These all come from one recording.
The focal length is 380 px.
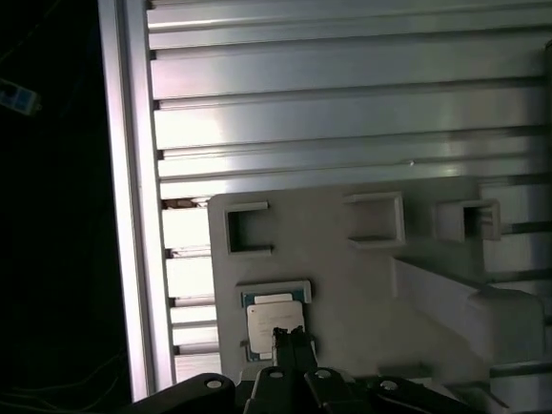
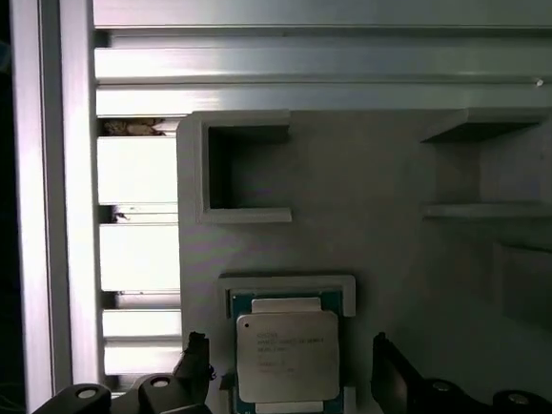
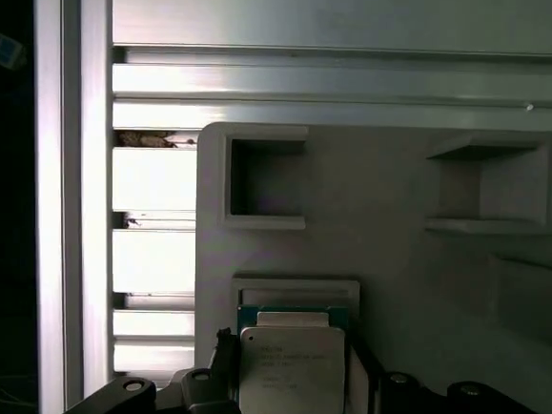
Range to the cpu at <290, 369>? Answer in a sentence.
The depth is 146 millimeters.
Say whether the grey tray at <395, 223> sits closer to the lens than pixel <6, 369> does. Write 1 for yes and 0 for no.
1
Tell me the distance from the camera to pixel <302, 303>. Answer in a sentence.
It's roughly 165 millimeters from the lens.
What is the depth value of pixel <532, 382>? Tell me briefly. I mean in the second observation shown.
Depth: 172 millimeters.
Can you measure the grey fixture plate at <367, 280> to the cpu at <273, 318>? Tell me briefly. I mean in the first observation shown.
Close to 80 millimeters.
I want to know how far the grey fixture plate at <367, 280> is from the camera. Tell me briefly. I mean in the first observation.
Looks like 301 millimeters.
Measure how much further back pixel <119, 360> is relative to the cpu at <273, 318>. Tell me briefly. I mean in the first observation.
Roughly 838 millimeters.
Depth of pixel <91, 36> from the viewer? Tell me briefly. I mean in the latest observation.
Somewhere near 181 millimeters.
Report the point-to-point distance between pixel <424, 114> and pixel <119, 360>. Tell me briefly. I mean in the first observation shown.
Just about 1146 millimeters.
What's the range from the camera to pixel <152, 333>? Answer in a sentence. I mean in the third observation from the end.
I'd estimate 303 millimeters.
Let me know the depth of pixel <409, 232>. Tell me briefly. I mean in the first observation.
About 303 millimeters from the camera.
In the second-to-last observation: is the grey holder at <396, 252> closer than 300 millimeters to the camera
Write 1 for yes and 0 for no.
1
